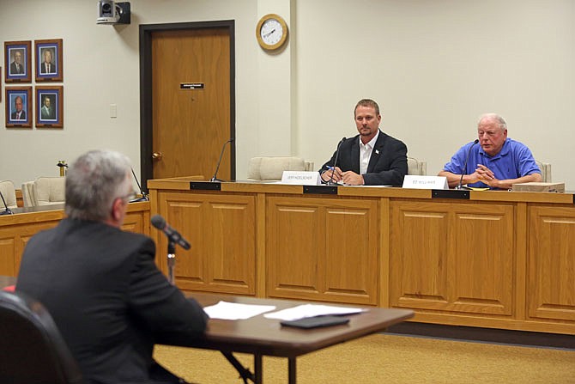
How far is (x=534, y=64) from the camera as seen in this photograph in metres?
7.57

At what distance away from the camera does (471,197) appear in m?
5.30

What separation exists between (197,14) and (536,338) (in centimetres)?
500

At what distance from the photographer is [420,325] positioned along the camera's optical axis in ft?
18.1

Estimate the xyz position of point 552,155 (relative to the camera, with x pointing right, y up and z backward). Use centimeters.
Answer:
(224, 31, -755)

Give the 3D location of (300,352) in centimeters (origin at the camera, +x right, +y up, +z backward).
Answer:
(4, -44, -242)

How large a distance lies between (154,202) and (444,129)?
2947mm

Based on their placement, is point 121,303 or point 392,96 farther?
point 392,96

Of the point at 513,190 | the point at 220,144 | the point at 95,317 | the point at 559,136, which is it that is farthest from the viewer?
the point at 220,144

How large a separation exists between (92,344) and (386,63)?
6.06 meters

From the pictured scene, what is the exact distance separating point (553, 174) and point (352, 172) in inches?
90.2

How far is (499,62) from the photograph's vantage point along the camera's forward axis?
7684 millimetres

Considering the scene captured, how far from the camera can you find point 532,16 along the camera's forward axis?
7551mm

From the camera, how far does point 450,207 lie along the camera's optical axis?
5363 mm

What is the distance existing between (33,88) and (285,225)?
4.92m

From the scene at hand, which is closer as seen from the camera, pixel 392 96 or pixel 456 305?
pixel 456 305

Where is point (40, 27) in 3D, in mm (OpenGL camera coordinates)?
(-2658, 1766, -9602)

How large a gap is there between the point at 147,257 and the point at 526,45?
19.2 ft

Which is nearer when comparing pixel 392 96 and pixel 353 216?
pixel 353 216

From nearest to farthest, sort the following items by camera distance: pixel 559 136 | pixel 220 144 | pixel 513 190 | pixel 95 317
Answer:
pixel 95 317
pixel 513 190
pixel 559 136
pixel 220 144

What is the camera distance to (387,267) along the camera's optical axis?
217 inches

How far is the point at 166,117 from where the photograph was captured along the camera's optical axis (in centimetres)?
914

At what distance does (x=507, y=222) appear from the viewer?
5.23 meters
